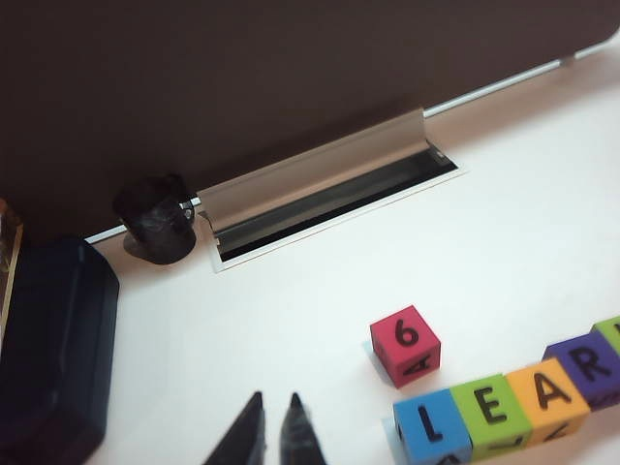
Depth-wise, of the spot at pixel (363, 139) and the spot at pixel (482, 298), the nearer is the spot at pixel (482, 298).
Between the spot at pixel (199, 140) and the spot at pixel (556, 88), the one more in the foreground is the spot at pixel (199, 140).
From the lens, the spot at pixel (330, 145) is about 66 cm away.
